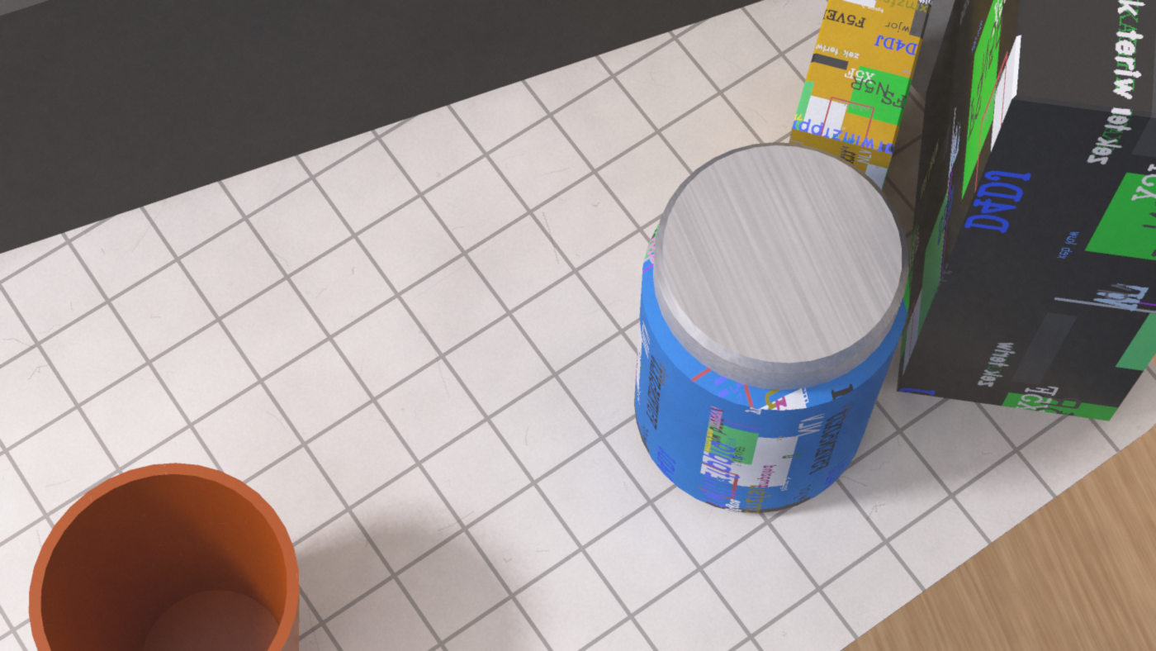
Q: Checking: how far is point (x=518, y=581) from my camera right now in cm?
A: 58.8 cm
Q: How much is the distance from the jar at (x=767, y=325) to point (x=272, y=537) in cm?
A: 13.6 cm
Q: Is the jar at (x=767, y=325) or point (x=940, y=13) the nearer one?
A: The jar at (x=767, y=325)
Q: Depth estimate for point (x=690, y=161), please. (in cm)
A: 64.0 cm
Q: How far away does point (x=272, y=537) sit from the point where this was shot in cm?
A: 51.9 cm
